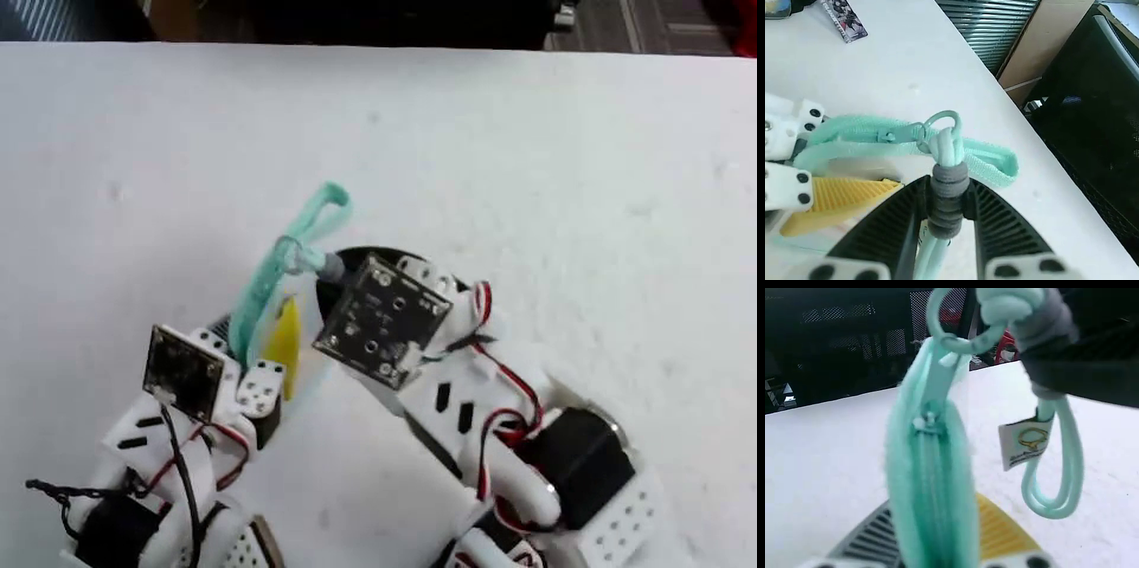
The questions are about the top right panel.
### Distance of the grey sleeve @ x=945, y=200 from the lens?
4.9 inches.

### how far away is the printed card @ x=841, y=20 from the camera in this shot
18.3 inches.

### What distance is point x=1012, y=260 from the camera at?
3.1 inches.

### Depth reading at point x=909, y=235?
3.8 inches.

### distance from the grey sleeve @ x=945, y=200 to the printed card @ x=841, y=20?
17.6 inches.

### Report the depth value at point x=999, y=52.
46.8 inches.

### Is point x=899, y=219 less than 9.2 inches from the camera?
Yes.

### From this vantage point, how far off is point x=846, y=242?
3.5 inches.

